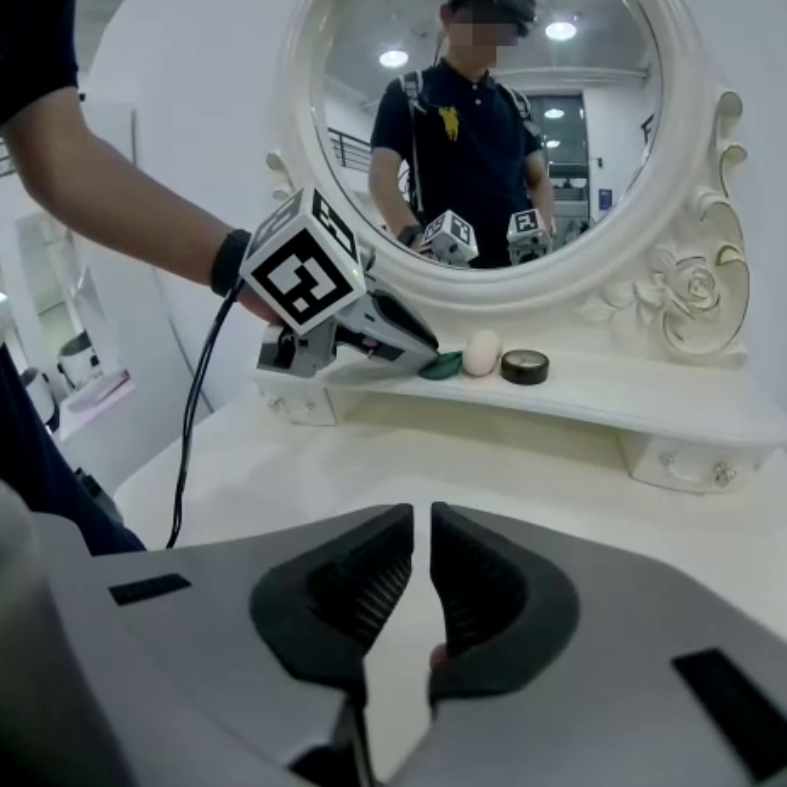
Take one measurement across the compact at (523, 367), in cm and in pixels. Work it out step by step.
True span ≈ 4.7 cm
Endpoints: (500, 367), (548, 367)
Span in the image = 548 − 500 = 48 px
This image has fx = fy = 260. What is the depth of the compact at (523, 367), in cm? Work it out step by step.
Distance = focal length × true span ÷ span in the image = 260 × 4.7 ÷ 48 = 25.5 cm
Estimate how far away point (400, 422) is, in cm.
36.2
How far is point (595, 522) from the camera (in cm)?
19.3
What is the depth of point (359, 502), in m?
0.251
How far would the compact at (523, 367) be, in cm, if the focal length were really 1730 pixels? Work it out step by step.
Distance = focal length × true span ÷ span in the image = 1730 × 4.7 ÷ 48 = 169.4 cm
